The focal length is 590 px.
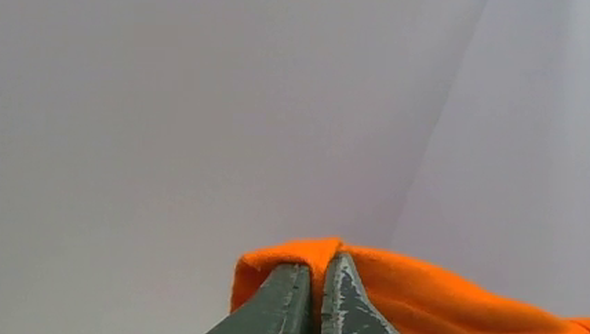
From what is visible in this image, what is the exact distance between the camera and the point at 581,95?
3.227 feet

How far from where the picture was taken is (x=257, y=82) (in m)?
0.970

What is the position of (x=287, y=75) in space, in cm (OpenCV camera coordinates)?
(-1.0, -15.3, 99.3)

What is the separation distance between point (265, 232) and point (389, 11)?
463 millimetres

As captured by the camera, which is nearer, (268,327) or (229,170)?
(268,327)

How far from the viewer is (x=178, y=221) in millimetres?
1012

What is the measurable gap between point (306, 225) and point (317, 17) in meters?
0.412

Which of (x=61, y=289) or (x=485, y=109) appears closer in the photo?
(x=61, y=289)

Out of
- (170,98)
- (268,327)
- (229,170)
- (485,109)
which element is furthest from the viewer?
(485,109)

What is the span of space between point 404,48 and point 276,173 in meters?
0.334

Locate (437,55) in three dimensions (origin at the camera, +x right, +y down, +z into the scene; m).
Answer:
(0.284, -0.219, 1.148)

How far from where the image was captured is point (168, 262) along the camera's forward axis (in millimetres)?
1035

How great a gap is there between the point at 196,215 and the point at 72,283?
0.709ft

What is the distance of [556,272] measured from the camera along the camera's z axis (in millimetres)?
990

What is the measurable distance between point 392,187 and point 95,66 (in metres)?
0.659

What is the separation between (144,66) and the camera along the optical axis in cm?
86.7

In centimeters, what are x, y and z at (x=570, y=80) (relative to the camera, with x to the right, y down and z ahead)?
(48.7, -15.2, 100.2)

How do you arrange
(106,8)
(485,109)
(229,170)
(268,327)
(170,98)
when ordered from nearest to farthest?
1. (268,327)
2. (106,8)
3. (170,98)
4. (229,170)
5. (485,109)

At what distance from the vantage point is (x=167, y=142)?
0.939m

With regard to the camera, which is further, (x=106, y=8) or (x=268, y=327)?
(x=106, y=8)

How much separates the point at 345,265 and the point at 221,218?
938 millimetres

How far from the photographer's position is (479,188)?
1.142m

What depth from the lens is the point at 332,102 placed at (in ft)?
3.501
